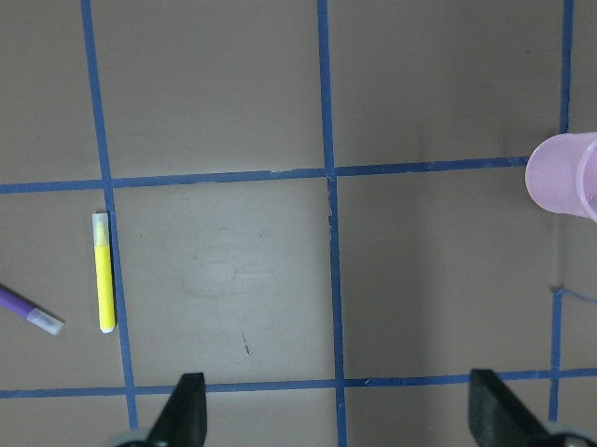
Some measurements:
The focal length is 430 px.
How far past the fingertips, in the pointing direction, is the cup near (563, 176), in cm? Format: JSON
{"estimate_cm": 23.0}
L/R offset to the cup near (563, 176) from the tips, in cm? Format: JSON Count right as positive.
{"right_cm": 21.6}
